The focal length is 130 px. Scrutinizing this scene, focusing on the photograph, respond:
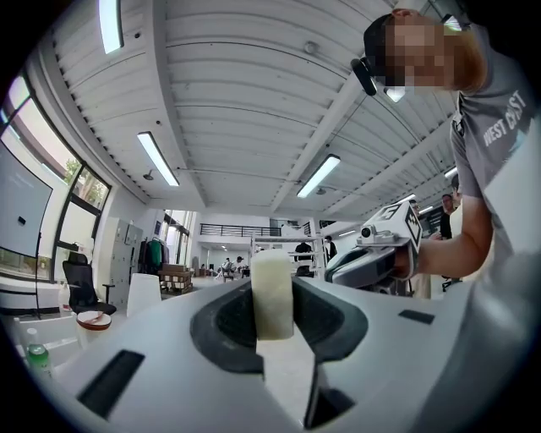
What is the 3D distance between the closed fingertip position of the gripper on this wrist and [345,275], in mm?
90

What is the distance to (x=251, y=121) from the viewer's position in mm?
1420

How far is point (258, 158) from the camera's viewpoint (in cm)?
207.5

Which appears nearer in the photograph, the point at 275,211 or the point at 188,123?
the point at 188,123

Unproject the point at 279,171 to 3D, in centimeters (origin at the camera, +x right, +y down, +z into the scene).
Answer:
(13.7, -86.2, 240.7)

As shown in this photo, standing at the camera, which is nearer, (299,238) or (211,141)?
(211,141)

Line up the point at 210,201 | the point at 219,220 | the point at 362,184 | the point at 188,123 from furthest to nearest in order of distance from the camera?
the point at 219,220
the point at 210,201
the point at 362,184
the point at 188,123

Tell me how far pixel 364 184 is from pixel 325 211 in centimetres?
162.3

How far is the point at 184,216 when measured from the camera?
5162 mm

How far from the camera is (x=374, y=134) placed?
4.833 ft

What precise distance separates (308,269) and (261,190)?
2.063m

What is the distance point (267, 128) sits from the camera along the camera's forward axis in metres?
1.544

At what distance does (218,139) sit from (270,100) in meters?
0.926

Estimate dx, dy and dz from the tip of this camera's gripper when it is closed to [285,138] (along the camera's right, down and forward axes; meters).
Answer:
(0.181, -1.184, 1.588)

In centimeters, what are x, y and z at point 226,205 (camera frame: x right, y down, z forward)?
(-134.2, -27.8, 358.1)

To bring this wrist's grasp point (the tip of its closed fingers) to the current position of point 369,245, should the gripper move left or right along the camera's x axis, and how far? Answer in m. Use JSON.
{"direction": "right", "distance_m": 0.160}

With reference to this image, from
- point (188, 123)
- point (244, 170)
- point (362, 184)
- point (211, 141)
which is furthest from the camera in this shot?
point (362, 184)

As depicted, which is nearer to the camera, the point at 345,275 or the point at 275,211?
the point at 345,275

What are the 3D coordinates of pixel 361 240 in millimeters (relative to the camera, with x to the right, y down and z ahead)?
(168, 48, 211)

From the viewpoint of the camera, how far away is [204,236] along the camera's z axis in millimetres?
5029

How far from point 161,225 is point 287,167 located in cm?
479.8

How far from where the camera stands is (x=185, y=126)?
1.336 meters

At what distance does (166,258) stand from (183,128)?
13.170ft

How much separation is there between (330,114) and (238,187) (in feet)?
7.517

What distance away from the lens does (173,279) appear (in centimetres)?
284.6

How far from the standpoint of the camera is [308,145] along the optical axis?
1763mm

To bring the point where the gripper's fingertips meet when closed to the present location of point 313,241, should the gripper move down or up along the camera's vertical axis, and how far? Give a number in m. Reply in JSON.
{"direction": "down", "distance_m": 0.764}
